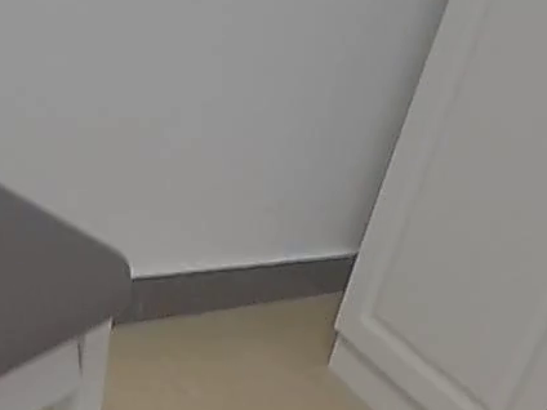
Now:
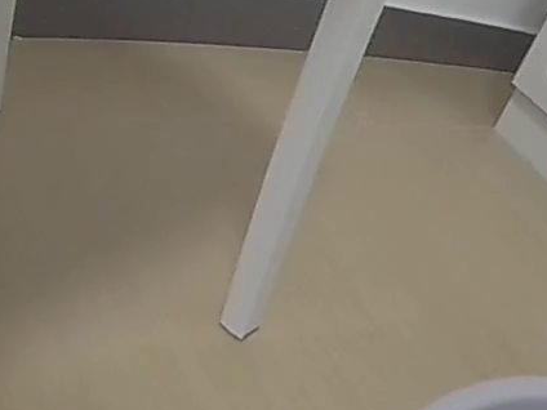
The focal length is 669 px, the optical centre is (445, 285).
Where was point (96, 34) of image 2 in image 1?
out of view
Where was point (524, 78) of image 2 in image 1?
[343, 322]
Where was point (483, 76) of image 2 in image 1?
[322, 303]
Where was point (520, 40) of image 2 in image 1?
[342, 271]
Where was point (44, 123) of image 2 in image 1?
out of view
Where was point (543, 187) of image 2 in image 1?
out of view
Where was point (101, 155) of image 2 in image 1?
out of view
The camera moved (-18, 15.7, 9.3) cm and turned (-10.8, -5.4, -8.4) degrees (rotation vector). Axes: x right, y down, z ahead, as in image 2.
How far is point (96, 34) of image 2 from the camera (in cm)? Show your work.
Same point in image 1: out of view, so can't triangulate
Depth by eye ≈ 76.2 cm
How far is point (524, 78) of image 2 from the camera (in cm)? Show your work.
Same point in image 1: (343, 322)
Lens distortion: too large to triangulate
Depth by eye ≈ 100.6 cm
